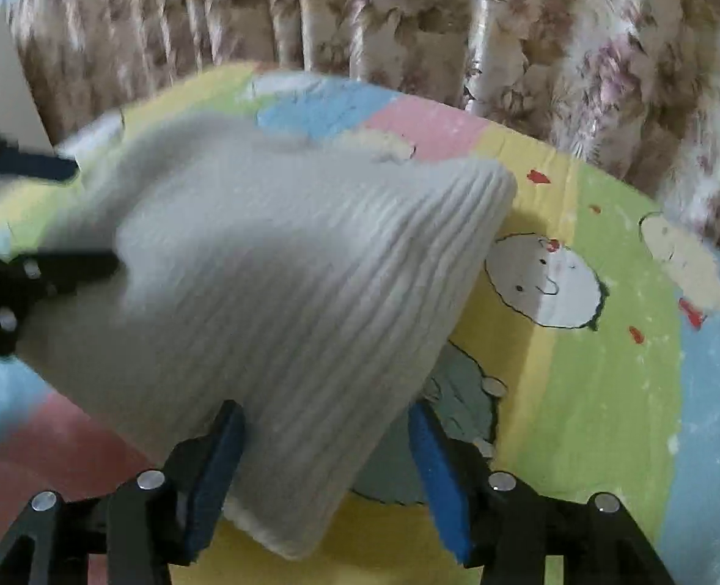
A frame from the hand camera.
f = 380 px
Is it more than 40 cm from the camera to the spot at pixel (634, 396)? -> No
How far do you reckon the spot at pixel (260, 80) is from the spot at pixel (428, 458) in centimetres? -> 51.7 cm
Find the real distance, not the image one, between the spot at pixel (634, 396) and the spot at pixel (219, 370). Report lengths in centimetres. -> 23.4 cm
